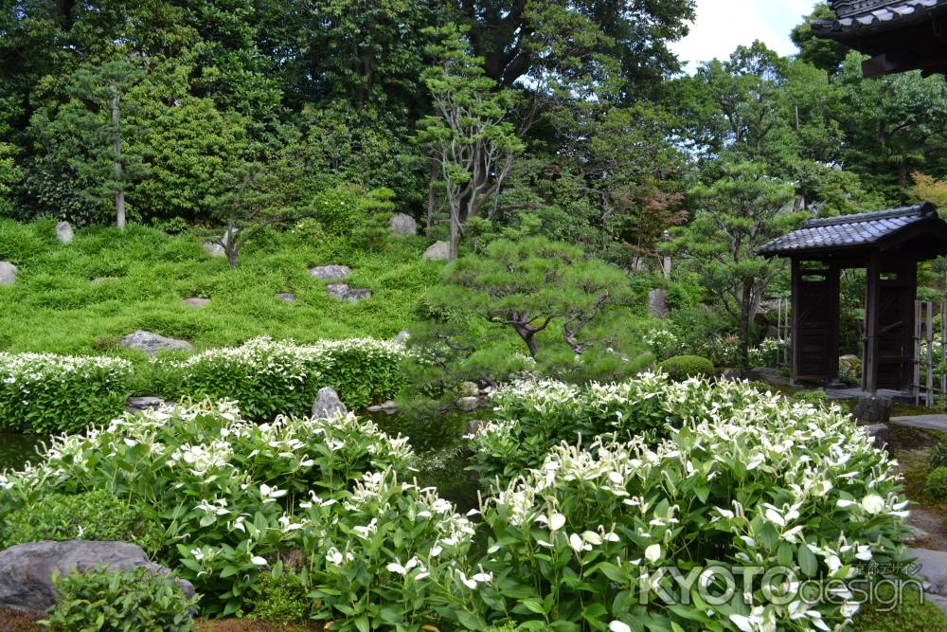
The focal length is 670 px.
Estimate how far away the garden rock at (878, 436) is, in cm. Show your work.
Endpoints: (861, 428), (889, 428)
Physical span ≈ 26.8 cm
Span in the image = 889 - 861 = 28 px
Depth = focal length · physical span / span in the image = 670 · 26.8 / 28 = 641.3 cm
